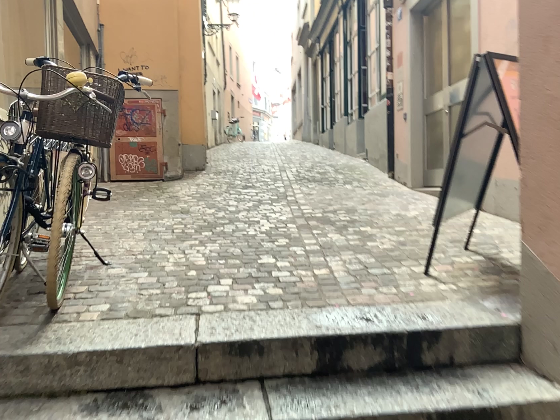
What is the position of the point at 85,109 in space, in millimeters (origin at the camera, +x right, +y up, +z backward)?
(-843, 436, -2314)

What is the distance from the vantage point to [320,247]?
356 cm

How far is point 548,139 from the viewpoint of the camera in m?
1.87

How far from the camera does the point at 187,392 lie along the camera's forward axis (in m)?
1.90

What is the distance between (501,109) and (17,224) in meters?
2.27

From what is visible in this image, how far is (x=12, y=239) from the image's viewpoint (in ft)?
7.25

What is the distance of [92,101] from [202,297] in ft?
3.28

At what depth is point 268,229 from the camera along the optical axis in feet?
13.6

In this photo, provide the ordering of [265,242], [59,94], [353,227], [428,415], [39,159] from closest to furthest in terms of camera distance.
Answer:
[428,415]
[59,94]
[39,159]
[265,242]
[353,227]

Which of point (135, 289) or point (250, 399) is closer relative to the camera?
point (250, 399)

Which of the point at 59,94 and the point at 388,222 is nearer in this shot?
the point at 59,94

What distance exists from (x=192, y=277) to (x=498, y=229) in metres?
2.27

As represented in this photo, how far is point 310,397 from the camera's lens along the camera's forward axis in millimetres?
1812

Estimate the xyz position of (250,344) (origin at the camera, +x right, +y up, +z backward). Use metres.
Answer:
(-0.11, -0.49, -1.97)

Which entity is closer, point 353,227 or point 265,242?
point 265,242

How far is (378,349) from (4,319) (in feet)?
5.03

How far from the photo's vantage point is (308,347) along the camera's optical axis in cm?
199

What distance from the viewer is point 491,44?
4406 millimetres

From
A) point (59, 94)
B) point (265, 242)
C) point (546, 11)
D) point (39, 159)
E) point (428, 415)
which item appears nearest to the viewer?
point (428, 415)

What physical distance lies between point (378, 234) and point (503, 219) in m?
1.01

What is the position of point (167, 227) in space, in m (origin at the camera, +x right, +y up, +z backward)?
(-0.88, -0.13, -4.19)

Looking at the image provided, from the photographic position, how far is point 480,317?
2.20m

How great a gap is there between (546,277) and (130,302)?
1.72 m
